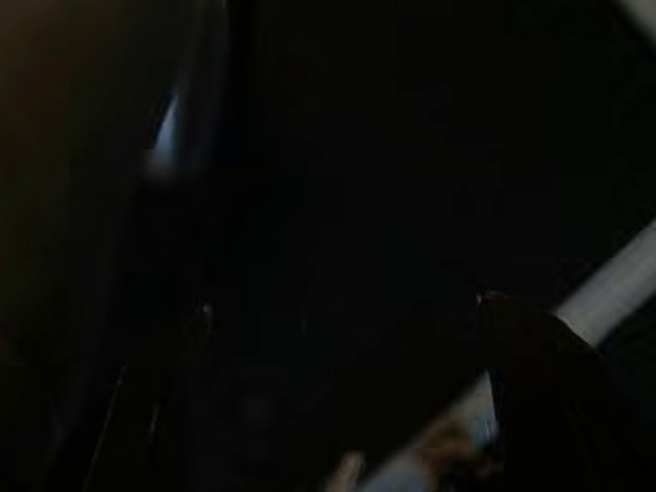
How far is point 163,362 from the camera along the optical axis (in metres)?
0.088

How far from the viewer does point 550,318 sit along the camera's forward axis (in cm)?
10.0

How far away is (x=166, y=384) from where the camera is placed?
8.4cm

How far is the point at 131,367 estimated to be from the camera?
0.086 meters

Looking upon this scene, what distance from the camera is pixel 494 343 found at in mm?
98

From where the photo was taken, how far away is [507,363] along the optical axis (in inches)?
3.68
